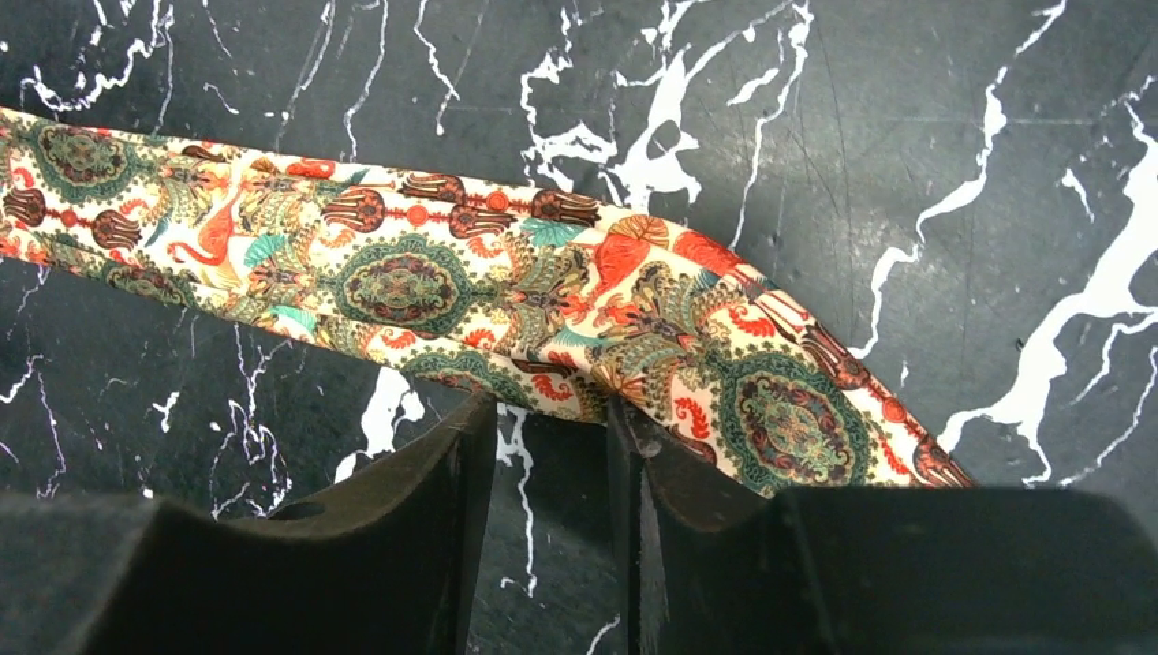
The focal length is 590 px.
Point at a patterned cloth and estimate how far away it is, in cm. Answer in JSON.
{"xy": [525, 292], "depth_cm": 14.0}
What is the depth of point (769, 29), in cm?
13.0
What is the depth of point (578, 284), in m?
0.14
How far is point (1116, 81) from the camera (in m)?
0.12
